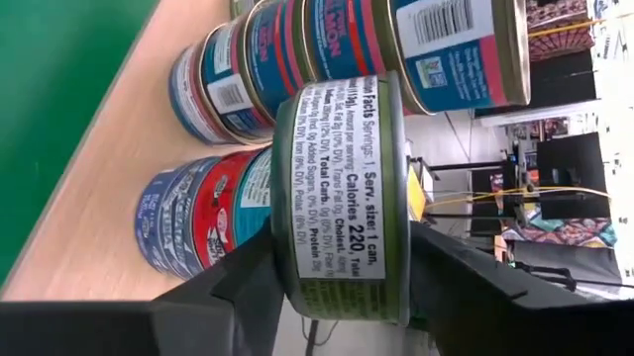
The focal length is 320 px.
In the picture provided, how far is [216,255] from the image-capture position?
158 millimetres

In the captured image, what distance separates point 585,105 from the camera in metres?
3.377

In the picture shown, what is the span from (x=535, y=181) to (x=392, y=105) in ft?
8.944

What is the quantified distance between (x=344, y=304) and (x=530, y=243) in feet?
11.993

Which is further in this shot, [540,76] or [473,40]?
[540,76]

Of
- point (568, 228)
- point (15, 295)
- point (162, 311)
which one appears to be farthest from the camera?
point (568, 228)

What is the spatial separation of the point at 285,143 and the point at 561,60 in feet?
15.011

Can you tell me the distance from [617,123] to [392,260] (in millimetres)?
4340

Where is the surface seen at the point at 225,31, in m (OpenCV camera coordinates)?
(-0.060, -0.092, 0.195)

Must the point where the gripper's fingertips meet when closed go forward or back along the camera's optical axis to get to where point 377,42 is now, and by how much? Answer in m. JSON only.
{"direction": "forward", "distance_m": 0.023}

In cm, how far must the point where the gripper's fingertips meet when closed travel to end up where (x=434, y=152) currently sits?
349.1

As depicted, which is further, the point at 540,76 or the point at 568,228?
the point at 540,76

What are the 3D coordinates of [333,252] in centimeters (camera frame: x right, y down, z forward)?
(0.3, 2.0, 8.8)

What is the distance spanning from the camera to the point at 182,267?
18.0 centimetres

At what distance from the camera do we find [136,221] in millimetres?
193

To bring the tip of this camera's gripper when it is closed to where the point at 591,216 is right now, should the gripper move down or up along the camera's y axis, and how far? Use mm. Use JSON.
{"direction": "down", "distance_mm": 220}

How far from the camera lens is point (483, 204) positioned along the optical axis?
286.0cm

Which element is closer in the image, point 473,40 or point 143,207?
point 473,40

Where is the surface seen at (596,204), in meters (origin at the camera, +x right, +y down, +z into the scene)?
(1.822, 0.157, 2.108)

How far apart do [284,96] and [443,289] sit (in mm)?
123

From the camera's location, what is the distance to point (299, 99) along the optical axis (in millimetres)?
100

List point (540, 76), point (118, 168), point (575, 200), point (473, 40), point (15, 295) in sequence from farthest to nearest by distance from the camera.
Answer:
point (540, 76)
point (575, 200)
point (118, 168)
point (15, 295)
point (473, 40)

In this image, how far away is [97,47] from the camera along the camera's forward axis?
1.032 ft

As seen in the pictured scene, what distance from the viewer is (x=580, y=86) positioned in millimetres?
3404

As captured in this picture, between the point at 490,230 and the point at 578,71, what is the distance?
7.114 ft

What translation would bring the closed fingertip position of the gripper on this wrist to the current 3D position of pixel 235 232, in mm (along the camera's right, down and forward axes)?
(-51, 6, 37)

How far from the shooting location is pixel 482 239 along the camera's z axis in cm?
280.3
